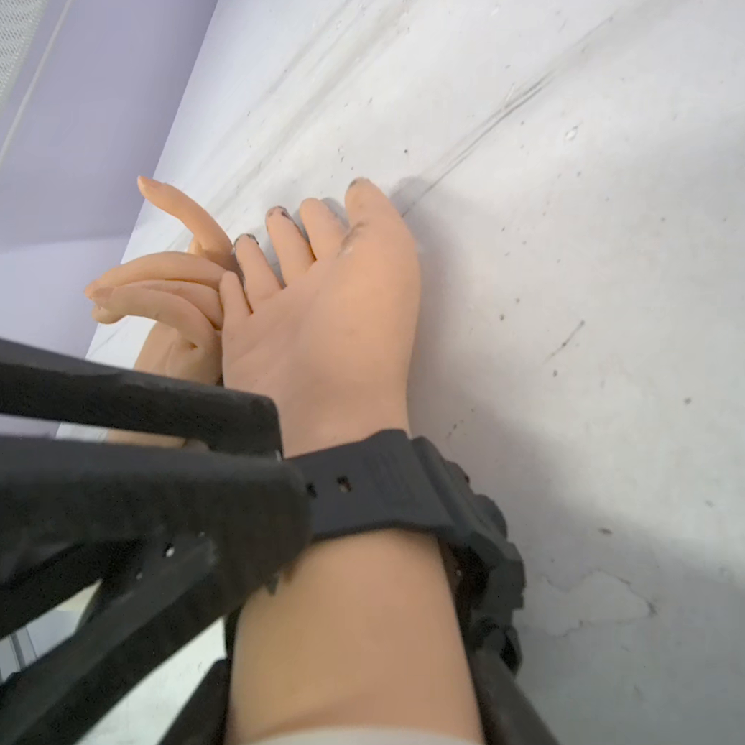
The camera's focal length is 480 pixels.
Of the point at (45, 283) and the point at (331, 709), the point at (45, 283) is lower.
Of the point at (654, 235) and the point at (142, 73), the point at (142, 73) is higher.
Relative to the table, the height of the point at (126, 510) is 9.8 cm.
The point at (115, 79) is 5.3 cm above the table.
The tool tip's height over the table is 4.4 cm.
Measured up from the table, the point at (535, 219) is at 0.0 cm.
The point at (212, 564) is 8.3 cm above the table.
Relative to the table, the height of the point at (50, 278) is 4.3 cm.
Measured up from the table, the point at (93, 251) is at 1.6 cm.
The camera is 12.3 cm above the table.
